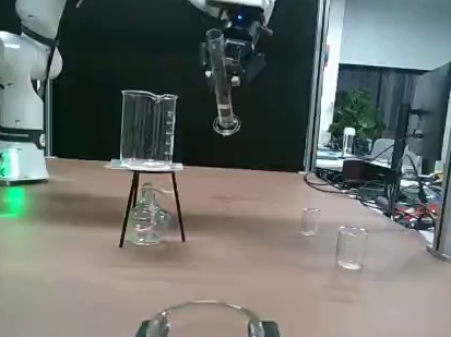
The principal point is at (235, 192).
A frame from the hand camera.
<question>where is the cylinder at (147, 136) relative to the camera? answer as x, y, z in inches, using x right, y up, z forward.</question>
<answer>-5.6, 3.6, 27.3</answer>
